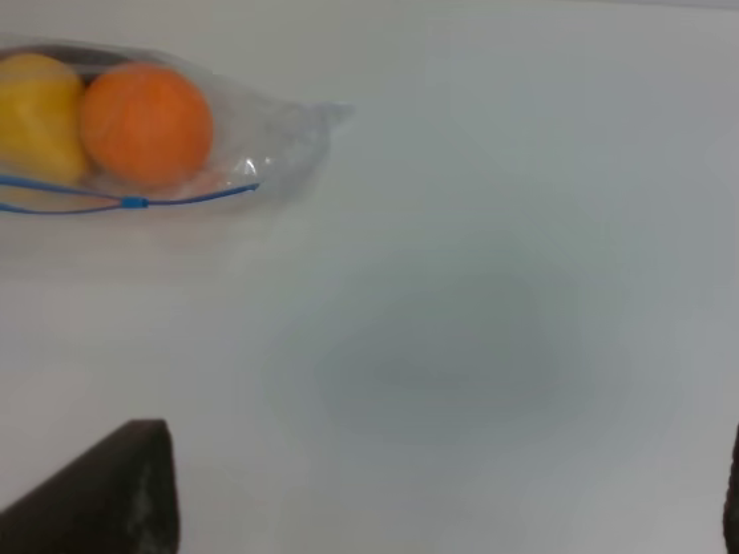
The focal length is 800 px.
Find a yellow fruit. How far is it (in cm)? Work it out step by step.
Location: (40, 87)
Opposite edges: (45, 56), (45, 180)
Size in pixels = 180 - 56 = 124 px
Real size: about 7.8 cm
Depth = focal length * real size / size in pixels = 800 * 7.8 / 124 = 50.3 cm
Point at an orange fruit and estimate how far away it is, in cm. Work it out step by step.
Location: (146, 120)
Opposite edges: (146, 63), (146, 186)
Size in pixels = 186 - 63 = 123 px
Real size: about 7.6 cm
Depth = focal length * real size / size in pixels = 800 * 7.6 / 123 = 49.4 cm
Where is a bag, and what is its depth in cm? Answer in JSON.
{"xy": [110, 126], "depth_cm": 48.5}
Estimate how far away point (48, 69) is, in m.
0.50
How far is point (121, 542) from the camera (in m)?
0.10
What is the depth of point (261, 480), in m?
0.41
